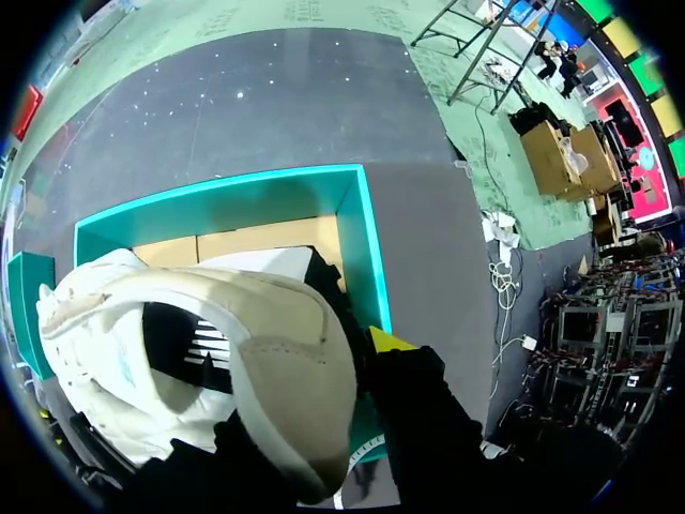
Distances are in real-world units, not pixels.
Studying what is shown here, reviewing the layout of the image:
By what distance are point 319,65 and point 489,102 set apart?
163.6cm

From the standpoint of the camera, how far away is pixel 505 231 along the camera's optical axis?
4.110 ft

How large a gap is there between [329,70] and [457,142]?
1.065 m

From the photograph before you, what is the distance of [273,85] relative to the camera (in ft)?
3.814

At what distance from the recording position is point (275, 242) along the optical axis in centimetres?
30.3

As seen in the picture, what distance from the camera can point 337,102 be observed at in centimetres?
124.4

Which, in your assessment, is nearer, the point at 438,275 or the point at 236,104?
the point at 438,275

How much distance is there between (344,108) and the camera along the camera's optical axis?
4.086 ft

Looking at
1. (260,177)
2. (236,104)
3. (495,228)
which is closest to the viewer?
(260,177)

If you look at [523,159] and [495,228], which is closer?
[495,228]

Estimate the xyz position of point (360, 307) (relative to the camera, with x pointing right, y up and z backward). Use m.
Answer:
(0.014, -0.068, -0.246)

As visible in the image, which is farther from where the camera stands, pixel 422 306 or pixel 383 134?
pixel 383 134

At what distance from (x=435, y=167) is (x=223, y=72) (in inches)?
67.33

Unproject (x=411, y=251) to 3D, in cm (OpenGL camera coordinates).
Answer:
(10.2, -0.7, -35.1)

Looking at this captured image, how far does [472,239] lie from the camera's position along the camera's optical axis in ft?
1.240

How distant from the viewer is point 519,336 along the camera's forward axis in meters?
1.271

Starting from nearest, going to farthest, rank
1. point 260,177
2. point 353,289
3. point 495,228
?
point 260,177 < point 353,289 < point 495,228

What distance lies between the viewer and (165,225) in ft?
0.704

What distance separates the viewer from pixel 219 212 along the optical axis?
0.223 metres

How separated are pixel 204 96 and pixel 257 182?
1.563 metres

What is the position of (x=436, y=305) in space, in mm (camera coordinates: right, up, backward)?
(147, -98, -347)

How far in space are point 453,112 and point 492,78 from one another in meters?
1.270

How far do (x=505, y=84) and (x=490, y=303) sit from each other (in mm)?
2982
